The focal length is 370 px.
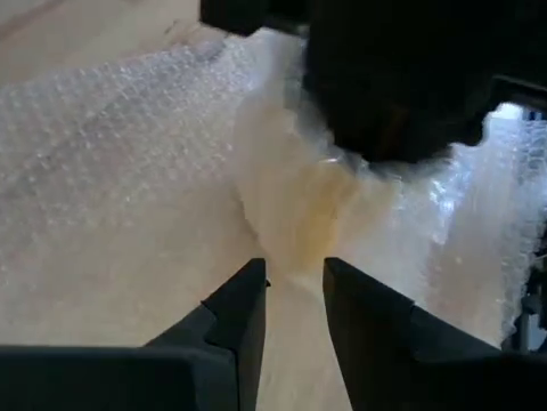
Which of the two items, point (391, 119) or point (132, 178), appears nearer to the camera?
point (391, 119)

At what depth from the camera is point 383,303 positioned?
0.241ft

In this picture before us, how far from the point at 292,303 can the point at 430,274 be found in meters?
0.102

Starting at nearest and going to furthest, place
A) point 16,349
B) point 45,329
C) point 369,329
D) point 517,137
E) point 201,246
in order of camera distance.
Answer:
point 16,349 → point 369,329 → point 45,329 → point 201,246 → point 517,137

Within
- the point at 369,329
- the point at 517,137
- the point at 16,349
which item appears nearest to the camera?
the point at 16,349

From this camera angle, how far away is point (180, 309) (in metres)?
0.195

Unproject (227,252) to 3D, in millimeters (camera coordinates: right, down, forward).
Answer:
(-28, 28, 218)

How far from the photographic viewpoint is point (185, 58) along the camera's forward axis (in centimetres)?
28.8

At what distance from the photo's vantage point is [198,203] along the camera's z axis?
9.00 inches

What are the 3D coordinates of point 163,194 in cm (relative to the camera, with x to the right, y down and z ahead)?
(-6.9, -0.7, 22.5)

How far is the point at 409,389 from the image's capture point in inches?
2.18

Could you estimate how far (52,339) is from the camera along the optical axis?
171 mm

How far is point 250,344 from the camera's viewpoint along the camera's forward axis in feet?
0.245

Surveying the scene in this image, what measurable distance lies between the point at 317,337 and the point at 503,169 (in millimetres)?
233

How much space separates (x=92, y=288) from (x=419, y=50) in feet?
0.595

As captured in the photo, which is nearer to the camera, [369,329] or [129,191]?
[369,329]

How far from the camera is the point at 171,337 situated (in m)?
0.061

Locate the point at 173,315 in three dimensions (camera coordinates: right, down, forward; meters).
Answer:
(-0.053, 0.059, 0.192)

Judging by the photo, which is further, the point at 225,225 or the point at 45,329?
the point at 225,225

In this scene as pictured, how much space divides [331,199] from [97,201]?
139 millimetres

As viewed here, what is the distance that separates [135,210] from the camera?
21.5 cm

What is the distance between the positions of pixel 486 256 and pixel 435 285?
5.3 centimetres

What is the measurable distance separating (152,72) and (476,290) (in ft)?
0.906
